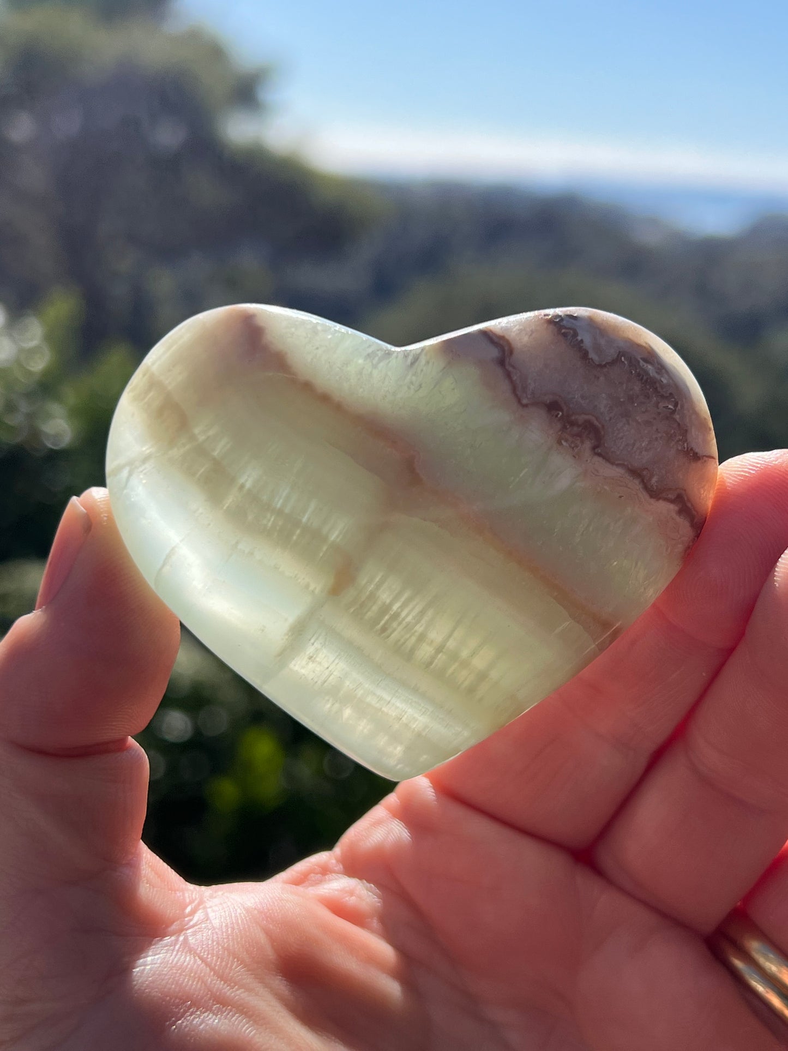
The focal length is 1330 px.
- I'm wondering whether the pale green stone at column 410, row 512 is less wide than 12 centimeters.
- yes
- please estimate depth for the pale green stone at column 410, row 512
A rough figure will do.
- About 17 centimeters from the camera.
